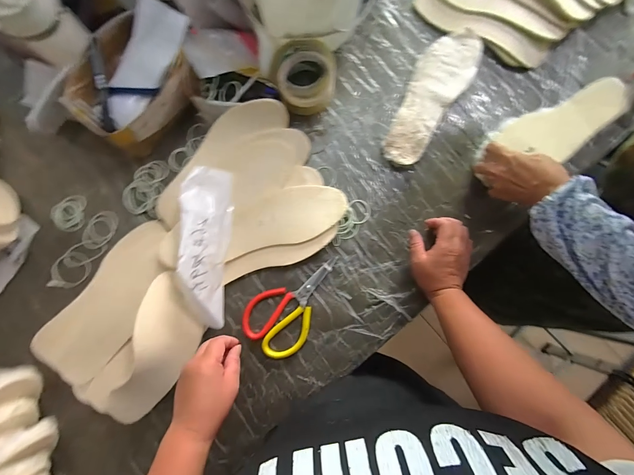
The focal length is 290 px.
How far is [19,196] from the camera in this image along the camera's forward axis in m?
0.518

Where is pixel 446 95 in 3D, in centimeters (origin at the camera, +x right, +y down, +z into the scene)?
(22.5, -24.7, 50.3)

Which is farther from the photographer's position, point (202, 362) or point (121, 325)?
point (121, 325)

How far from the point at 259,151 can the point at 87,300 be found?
14.58 inches

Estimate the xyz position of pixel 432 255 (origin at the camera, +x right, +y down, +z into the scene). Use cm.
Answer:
(17.7, 2.8, 44.6)

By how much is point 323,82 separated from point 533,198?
0.349m

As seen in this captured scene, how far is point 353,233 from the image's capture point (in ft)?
1.640

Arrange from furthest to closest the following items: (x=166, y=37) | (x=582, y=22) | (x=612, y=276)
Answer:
(x=582, y=22) > (x=166, y=37) > (x=612, y=276)

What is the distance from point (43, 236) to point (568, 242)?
80.0cm

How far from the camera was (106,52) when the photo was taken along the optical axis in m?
0.465

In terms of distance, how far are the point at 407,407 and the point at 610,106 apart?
573 mm

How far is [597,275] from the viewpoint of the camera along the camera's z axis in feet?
1.060

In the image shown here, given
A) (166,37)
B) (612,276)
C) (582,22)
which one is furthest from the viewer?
(582,22)

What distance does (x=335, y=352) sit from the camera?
1.544 feet

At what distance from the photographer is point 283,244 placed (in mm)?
485

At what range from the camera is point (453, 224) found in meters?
0.448

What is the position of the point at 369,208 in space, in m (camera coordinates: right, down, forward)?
(0.092, -0.051, 0.506)

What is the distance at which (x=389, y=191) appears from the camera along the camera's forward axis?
511 millimetres

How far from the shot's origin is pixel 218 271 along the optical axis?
1.506 ft

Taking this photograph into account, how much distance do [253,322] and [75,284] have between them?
12.51 inches

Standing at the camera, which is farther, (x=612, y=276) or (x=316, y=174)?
(x=316, y=174)

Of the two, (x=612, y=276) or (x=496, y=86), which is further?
(x=496, y=86)

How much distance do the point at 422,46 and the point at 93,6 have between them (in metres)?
0.617
